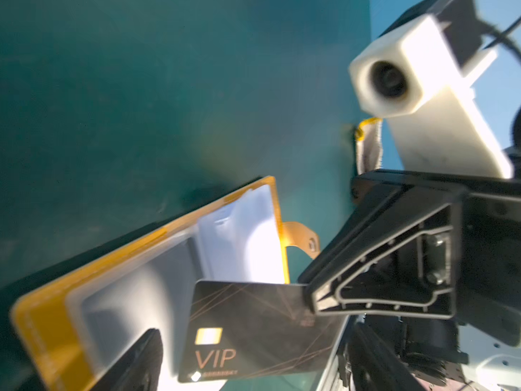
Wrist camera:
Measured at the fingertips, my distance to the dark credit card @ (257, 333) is 2.3 cm.
